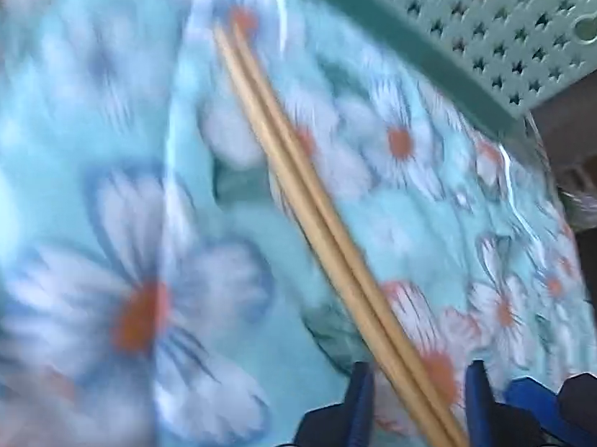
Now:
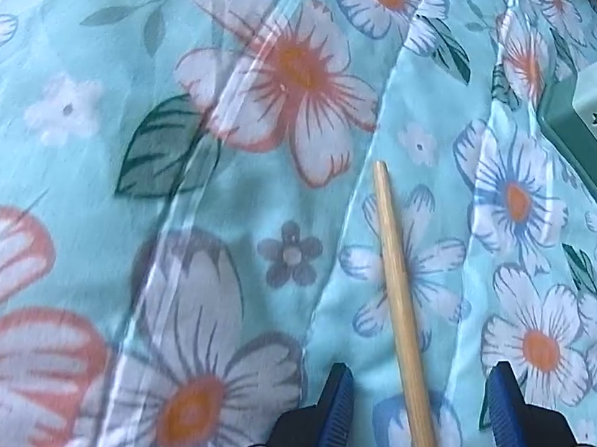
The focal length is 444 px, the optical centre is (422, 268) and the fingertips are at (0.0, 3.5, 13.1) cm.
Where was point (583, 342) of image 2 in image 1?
[351, 134]
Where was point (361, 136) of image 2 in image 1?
out of view
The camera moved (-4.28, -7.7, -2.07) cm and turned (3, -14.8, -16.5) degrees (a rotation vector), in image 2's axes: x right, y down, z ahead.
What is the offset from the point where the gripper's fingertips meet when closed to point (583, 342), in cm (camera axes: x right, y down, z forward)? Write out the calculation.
In image 1: (351, 134)
Lens distortion: small
Without the rotation = (351, 134) rotated by (-3, 14.8, 16.5) degrees = (502, 160)
Shift in y = 160 - 342 = -182 px
Pixels from centre = 160 - 268 = -108 px
Depth = (focal length * move down - pixels from centre * move ahead) / shift = (444 * (-7.7) - (-108) * (-2.07)) / (-182) = (-3418.8 - 223.56) / (-182) = -3642.36 / (-182) = 20.0 cm
Right of the camera ~ 7.7 cm
Down from the camera ~ 3.6 cm
Offset = (right, down, depth) - fingertips = (7.7, 3.6, 20.0) - (0.0, 3.5, 13.1) = (7.7, 0.1, 6.9) cm
Between the fingers? no
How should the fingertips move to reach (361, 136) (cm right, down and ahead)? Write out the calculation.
In image 1: out of view, so can't triangulate
Depth ~ 13.4 cm
Right of the camera = (x - centre x) * depth / focal length = (361 - 422) * 13.4 / 444 = -1.8 cm
Down from the camera = (y - centre y) * depth / focal length = (136 - 268) * 13.4 / 444 = -4.0 cm
Offset = (right, down, depth) - fingertips = (-1.8, -4.0, 13.4) - (0.0, 3.5, 13.1) = (-1.8, -7.5, 0.3) cm
Between the fingers? no
